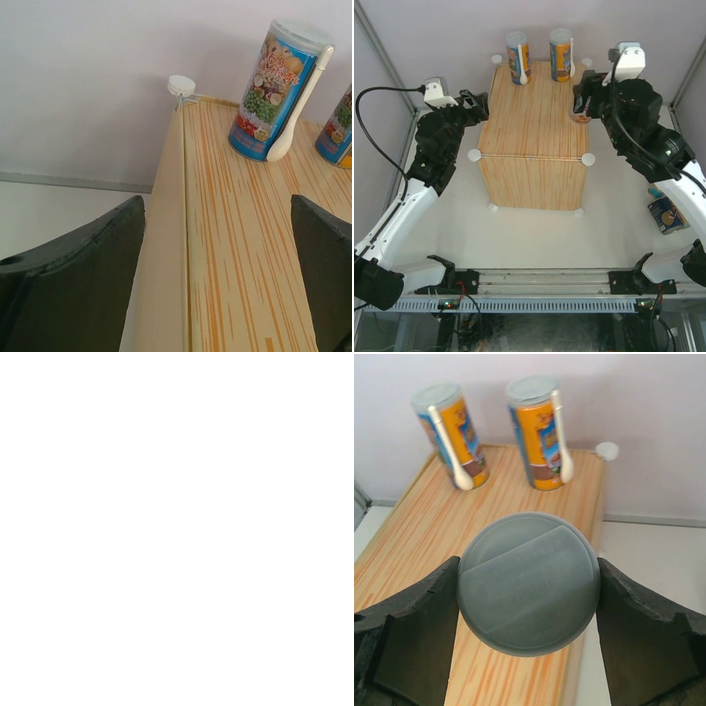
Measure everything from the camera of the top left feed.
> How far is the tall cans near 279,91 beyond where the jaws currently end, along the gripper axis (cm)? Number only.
16.2
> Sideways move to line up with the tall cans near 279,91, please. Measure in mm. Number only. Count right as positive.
59
